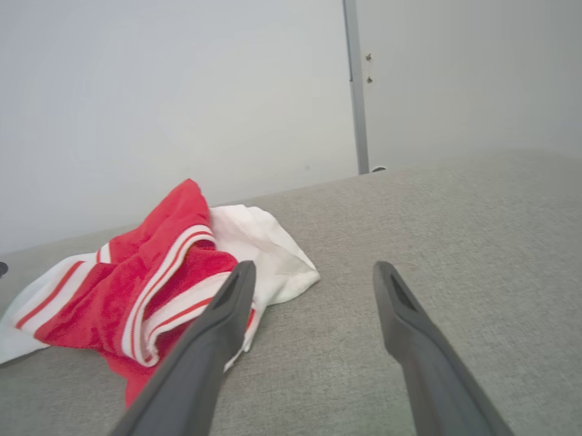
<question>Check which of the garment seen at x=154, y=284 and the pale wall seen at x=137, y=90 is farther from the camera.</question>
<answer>pale wall</answer>
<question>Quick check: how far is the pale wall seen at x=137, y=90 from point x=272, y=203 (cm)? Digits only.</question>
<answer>32.5</answer>
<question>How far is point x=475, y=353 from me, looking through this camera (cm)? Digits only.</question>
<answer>16.0</answer>
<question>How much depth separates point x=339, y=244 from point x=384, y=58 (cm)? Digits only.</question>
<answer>26.6</answer>
